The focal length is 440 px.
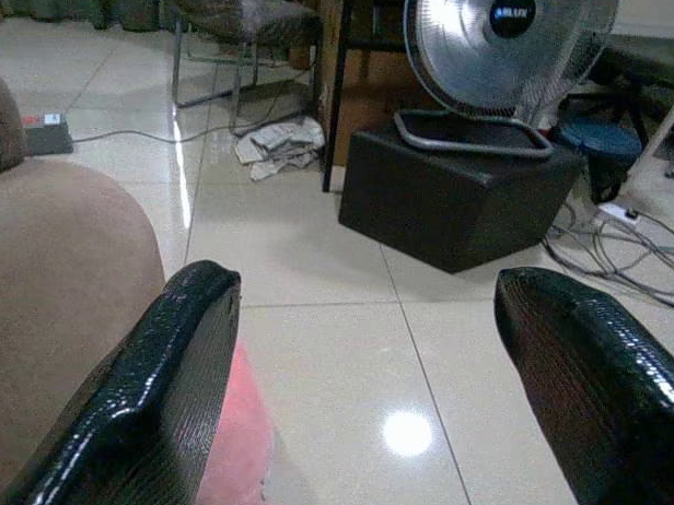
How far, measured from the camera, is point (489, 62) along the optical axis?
38.86 inches

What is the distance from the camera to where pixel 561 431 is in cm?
7.7

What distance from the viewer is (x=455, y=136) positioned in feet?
3.610

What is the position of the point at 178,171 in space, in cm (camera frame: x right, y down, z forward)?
(-50.3, -25.9, 141.0)

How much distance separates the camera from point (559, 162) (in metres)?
1.100

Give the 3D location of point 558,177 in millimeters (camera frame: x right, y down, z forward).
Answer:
(555, -188, 1113)

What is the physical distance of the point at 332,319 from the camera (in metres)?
1.026

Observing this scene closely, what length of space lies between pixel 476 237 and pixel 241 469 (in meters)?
0.760

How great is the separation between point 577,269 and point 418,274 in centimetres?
46.3

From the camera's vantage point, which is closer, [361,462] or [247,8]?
[361,462]

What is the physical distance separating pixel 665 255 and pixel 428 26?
0.996 m

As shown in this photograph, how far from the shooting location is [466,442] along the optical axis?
85.1 centimetres

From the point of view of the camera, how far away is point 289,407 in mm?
869

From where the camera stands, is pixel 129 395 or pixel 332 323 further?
pixel 332 323

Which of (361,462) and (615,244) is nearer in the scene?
(361,462)

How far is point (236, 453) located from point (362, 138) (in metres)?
0.776

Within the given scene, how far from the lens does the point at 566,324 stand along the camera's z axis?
75 millimetres

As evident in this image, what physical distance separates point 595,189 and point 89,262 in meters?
1.284

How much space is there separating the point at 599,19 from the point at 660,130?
0.689 meters

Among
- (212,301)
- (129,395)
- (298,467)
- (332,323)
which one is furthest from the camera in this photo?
(332,323)

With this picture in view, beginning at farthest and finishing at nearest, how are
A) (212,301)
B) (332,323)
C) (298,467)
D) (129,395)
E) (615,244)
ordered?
1. (615,244)
2. (332,323)
3. (298,467)
4. (212,301)
5. (129,395)

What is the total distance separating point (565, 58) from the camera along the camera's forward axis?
96.1 centimetres

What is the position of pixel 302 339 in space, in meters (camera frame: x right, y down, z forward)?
(-0.076, 0.191, 0.982)
